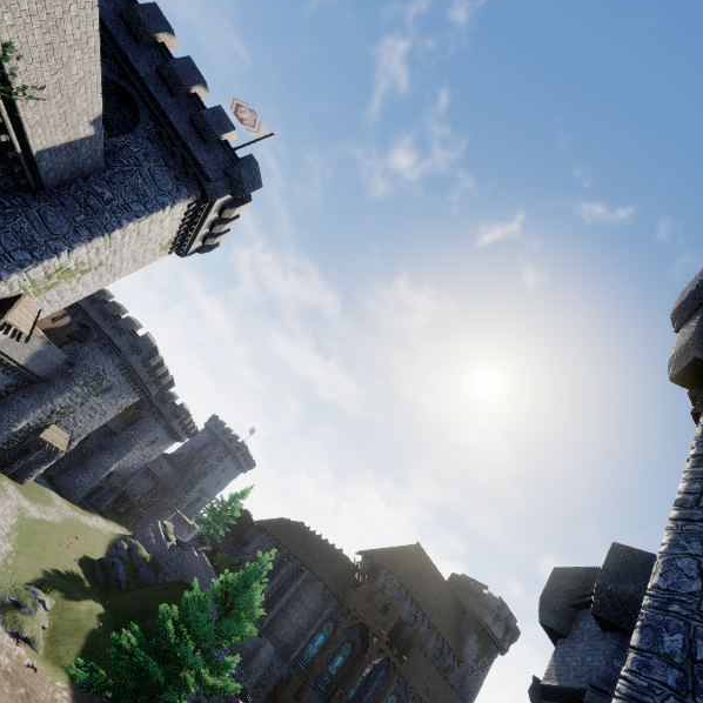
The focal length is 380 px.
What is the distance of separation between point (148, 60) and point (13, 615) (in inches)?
1213

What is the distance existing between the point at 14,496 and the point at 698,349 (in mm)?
48865

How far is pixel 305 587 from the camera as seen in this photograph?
33809 millimetres

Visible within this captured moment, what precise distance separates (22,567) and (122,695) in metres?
20.2

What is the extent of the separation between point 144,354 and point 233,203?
24.9 metres

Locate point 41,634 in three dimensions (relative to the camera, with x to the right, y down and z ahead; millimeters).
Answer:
(-18437, 16802, 22850)

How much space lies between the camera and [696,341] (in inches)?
316

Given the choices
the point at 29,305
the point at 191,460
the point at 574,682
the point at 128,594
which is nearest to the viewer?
the point at 574,682

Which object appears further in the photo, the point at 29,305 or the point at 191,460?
the point at 191,460

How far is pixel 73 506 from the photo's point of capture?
47731 millimetres

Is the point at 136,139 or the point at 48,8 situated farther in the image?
the point at 136,139

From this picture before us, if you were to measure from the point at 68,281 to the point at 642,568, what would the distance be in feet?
83.9

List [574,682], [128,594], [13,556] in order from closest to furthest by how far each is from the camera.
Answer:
[574,682]
[13,556]
[128,594]

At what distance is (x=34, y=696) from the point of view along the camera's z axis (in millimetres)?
18814

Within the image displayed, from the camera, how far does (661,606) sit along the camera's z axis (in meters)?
5.22

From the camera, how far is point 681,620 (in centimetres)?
493

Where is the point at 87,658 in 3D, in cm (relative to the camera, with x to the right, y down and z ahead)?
(-1654, 1924, 2405)

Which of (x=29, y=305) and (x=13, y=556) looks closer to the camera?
(x=29, y=305)

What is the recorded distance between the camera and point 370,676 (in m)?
34.9

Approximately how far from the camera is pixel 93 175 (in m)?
16.8

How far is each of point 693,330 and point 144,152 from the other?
72.2 feet

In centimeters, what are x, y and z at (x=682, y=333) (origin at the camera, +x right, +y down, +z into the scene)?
(801, -45, 901)

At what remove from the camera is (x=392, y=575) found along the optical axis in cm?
4103
